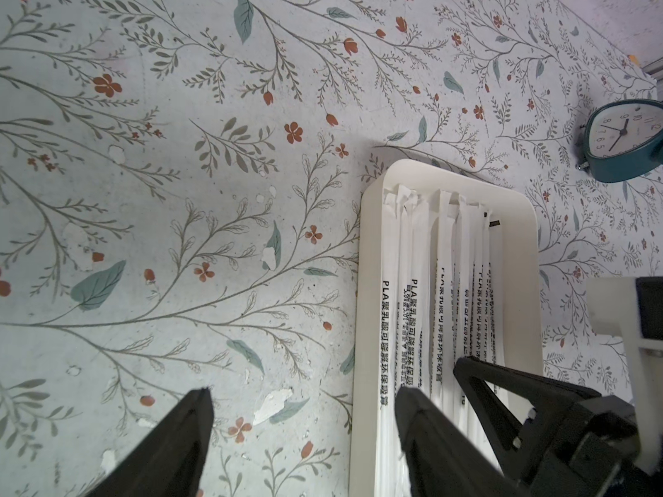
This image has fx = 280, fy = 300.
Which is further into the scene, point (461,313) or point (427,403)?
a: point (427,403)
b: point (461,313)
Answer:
b: point (461,313)
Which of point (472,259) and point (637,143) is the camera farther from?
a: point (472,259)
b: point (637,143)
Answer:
b: point (637,143)
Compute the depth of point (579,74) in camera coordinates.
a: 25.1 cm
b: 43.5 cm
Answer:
b: 43.5 cm
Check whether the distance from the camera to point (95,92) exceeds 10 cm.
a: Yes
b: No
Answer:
a: Yes
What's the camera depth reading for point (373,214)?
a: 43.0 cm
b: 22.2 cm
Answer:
b: 22.2 cm
